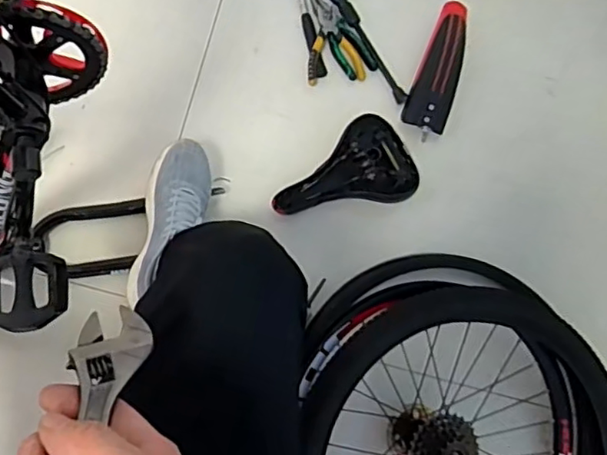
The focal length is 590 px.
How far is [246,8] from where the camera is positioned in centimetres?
110.6

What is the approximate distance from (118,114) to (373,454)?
2.302 ft

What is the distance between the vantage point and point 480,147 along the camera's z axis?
3.509 ft

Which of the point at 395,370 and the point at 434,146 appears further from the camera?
the point at 434,146

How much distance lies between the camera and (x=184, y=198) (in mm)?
892

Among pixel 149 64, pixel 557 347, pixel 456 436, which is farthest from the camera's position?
pixel 149 64

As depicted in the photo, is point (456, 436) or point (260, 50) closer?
point (456, 436)

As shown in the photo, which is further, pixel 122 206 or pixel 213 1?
pixel 213 1

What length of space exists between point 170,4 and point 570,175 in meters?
0.778

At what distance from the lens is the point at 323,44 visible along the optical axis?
109.2cm

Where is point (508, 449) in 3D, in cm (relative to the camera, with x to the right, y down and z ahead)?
(30.5, 33.6, 97.0)

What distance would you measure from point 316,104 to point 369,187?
0.181 meters

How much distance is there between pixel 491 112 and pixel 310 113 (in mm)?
318

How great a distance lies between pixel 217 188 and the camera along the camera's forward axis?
983mm

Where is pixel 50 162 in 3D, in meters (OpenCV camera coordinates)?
(-0.445, -0.114, 0.987)

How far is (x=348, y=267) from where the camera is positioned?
1.020 meters

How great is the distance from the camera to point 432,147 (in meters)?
1.074

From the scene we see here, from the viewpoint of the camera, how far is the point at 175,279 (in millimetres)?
544

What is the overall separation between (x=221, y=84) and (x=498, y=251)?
566 mm

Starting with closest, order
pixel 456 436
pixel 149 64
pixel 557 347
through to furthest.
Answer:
pixel 456 436 < pixel 557 347 < pixel 149 64

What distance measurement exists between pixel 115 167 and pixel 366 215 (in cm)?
45.0

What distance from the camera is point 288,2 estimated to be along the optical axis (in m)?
1.107

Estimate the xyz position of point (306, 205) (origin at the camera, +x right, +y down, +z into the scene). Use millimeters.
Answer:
(1, -39, 1015)
